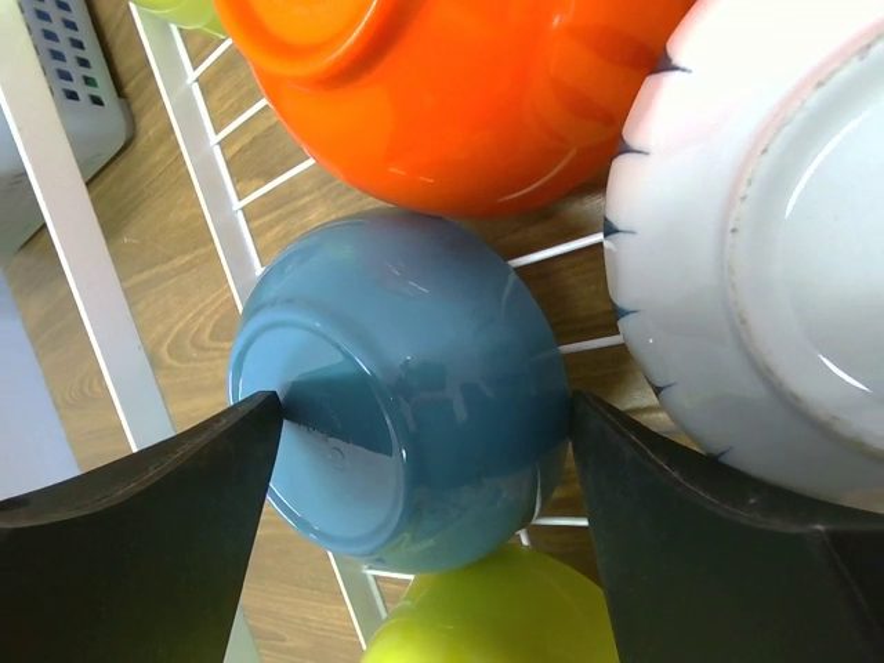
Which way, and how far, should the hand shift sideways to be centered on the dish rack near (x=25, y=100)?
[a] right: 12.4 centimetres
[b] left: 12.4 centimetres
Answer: [b]
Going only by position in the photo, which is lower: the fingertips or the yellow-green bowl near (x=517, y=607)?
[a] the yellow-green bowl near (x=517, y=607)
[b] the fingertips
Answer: [a]
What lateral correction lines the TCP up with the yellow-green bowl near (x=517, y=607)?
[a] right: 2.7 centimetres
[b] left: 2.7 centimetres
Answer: [a]
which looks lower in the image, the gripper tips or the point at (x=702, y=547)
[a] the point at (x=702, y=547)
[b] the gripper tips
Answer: [a]
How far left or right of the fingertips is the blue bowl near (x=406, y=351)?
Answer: left: 0.3 centimetres
